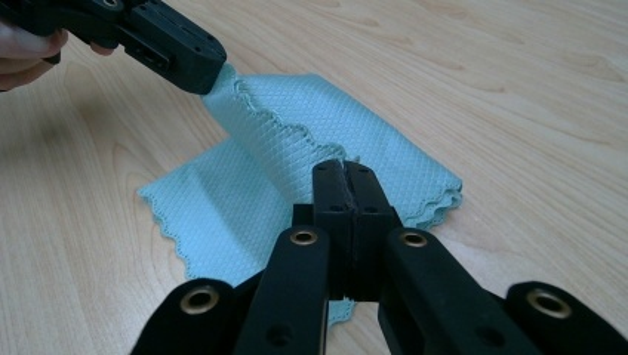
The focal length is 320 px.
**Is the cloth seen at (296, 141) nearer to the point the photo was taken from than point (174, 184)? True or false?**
true

